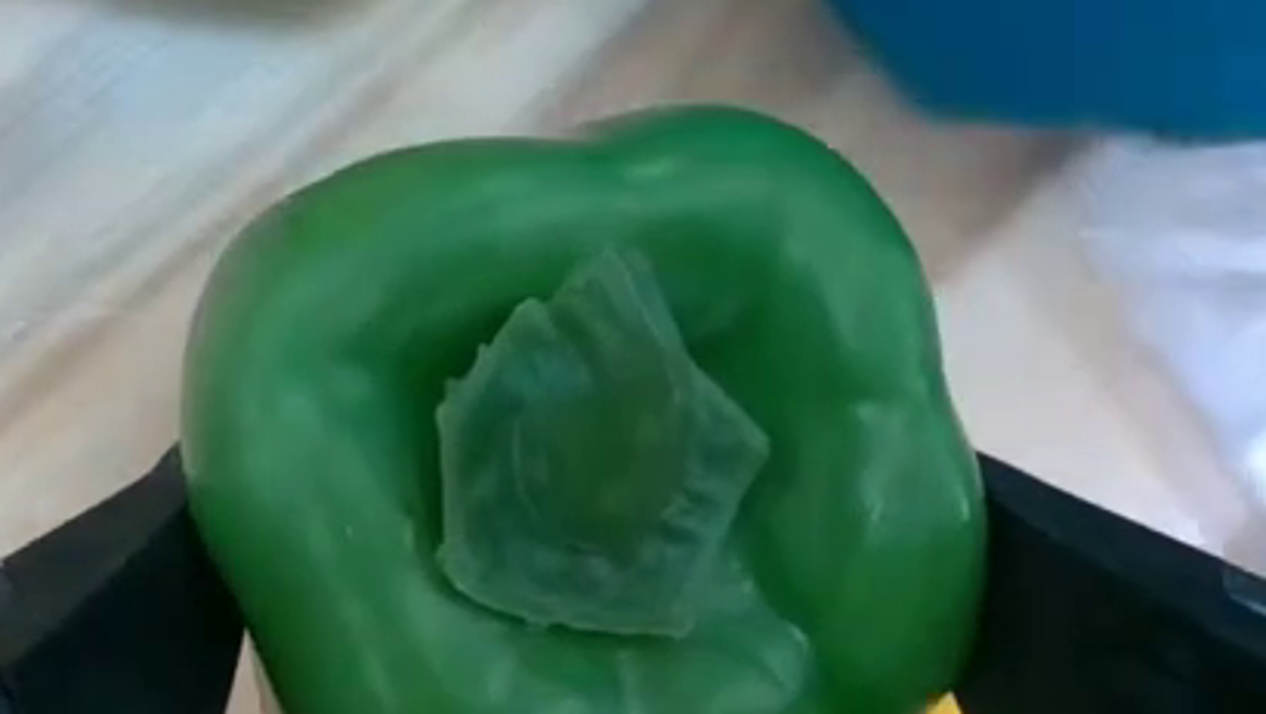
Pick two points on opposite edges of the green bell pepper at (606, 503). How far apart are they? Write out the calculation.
Physical size ~ 6.2 cm
Edge pixels: (218, 562), (969, 448)
Size in the image = sqrt((969 - 218)**2 + (562 - 448)**2) = 760 px
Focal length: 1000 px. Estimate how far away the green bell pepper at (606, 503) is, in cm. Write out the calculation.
Depth = focal length * physical size / size in the image = 1000 * 6.2 / 760 = 8.2 cm
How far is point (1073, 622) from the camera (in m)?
0.079
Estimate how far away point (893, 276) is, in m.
0.082
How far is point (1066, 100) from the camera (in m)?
0.146
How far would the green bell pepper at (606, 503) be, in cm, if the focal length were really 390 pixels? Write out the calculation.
Depth = focal length * physical size / size in the image = 390 * 6.2 / 760 = 3.2 cm
